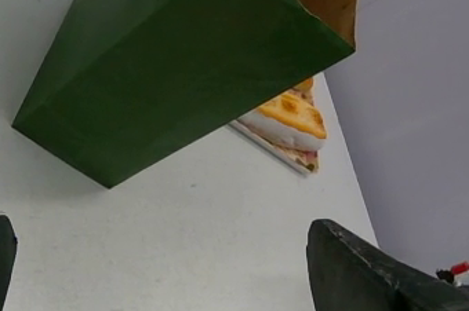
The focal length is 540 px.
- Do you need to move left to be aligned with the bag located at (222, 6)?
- No
